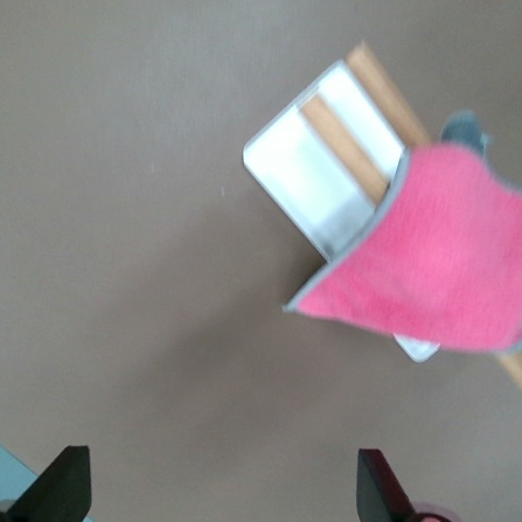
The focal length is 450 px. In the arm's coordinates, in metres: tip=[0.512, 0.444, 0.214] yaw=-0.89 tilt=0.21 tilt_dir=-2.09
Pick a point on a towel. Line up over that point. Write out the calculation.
Towel: pixel (438, 263)
Going straight down, the gripper lands at: (221, 289)
Error right in the picture ≈ 0.114 m
Error up in the picture ≈ 0.049 m
Picture right, in the arm's axes = (cos(yaw), sin(yaw)) = (cos(-0.89), sin(-0.89)) = (0.629, -0.777)
Picture up, in the arm's axes = (-sin(yaw), cos(yaw)) = (0.777, 0.629)
Move = error right * picture right + error up * picture up = 0.114 * (0.629, -0.777) + 0.049 * (0.777, 0.629) = (0.110, -0.058) m
New position = tip + move = (0.512, 0.444) + (0.110, -0.058) = (0.622, 0.386) m
Length of the move = sqrt(0.110^2 + (-0.058)^2) = 0.124 m
Lined up before the move (within 0.02 m)? 0.124 >= 0.02, so no
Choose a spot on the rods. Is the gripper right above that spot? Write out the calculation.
Rods: pixel (373, 76)
Going straight down, the gripper lands at: (221, 289)
Error right in the picture ≈ 0.087 m
Error up in the picture ≈ 0.146 m
Picture right, in the arm's axes = (cos(yaw), sin(yaw)) = (cos(-0.89), sin(-0.89)) = (0.629, -0.777)
Picture up, in the arm's axes = (-sin(yaw), cos(yaw)) = (0.777, 0.629)
Move = error right * picture right + error up * picture up = 0.087 * (0.629, -0.777) + 0.146 * (0.777, 0.629) = (0.168, 0.024) m
New position = tip + move = (0.512, 0.444) + (0.168, 0.024) = (0.680, 0.468) m
Length of the move = sqrt(0.168^2 + 0.024^2) = 0.170 m
Lined up (within 0.02 m)? 0.170 >= 0.02, so no
